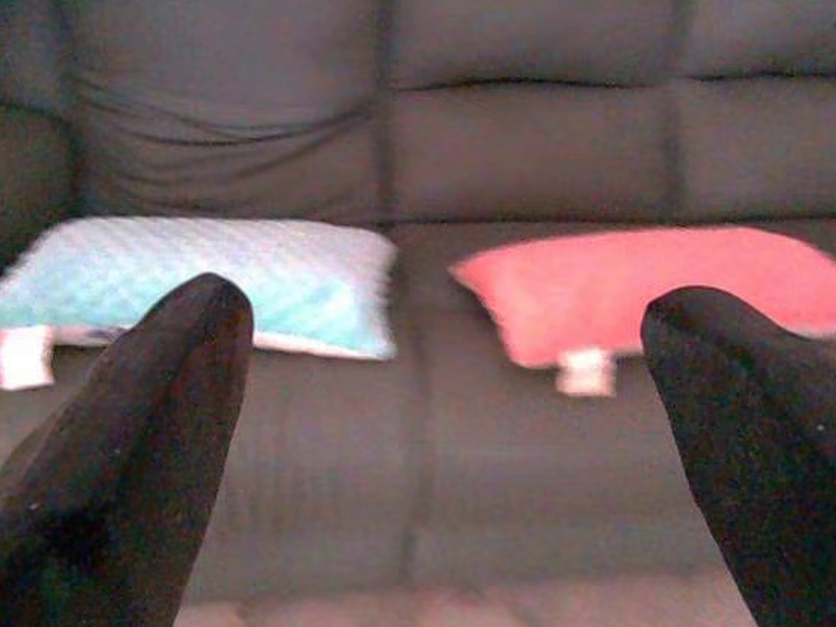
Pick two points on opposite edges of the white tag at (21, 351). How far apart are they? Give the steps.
Physical span ≈ 5.9 cm
Opposite edges: (21, 328), (23, 388)
Apparent span = √((23 − 21)² + (388 − 328)²) = 60 px
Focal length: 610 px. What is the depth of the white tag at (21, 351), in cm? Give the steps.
Distance from the camera = focal length × physical span / apparent span = 610 × 5.9 / 60 = 60.0 cm
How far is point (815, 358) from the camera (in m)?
0.07
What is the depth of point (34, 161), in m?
0.88
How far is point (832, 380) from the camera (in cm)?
6.9
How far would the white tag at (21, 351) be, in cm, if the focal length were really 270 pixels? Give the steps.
Distance from the camera = focal length × physical span / apparent span = 270 × 5.9 / 60 = 26.6 cm
